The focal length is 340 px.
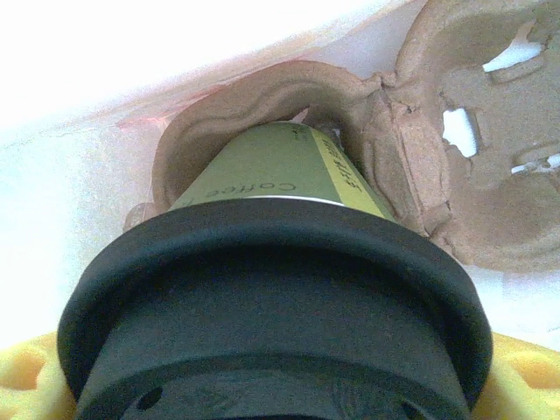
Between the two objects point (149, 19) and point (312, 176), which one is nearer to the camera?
point (312, 176)

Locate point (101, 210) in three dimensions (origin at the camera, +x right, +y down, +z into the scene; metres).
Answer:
(-0.094, 0.002, 0.175)

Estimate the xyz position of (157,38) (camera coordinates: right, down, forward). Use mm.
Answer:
(-57, -77, 155)

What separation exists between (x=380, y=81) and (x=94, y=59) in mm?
132

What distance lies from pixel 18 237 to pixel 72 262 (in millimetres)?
32

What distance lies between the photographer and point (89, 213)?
0.176 meters

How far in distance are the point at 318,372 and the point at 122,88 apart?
0.161 metres

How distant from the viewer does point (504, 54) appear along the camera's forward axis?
14.3 centimetres

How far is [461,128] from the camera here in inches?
5.96

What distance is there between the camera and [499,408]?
5.8 cm

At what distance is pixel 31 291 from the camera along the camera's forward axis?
0.620ft

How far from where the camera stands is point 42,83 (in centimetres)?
16.4

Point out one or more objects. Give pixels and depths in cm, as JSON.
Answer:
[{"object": "brown pulp tray", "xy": [437, 150], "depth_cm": 14.3}]

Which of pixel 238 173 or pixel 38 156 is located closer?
pixel 238 173

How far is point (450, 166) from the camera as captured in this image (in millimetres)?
154

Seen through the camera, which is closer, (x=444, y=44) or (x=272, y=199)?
(x=272, y=199)

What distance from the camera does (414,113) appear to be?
5.54 inches

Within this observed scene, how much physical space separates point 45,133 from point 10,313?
10.7 centimetres
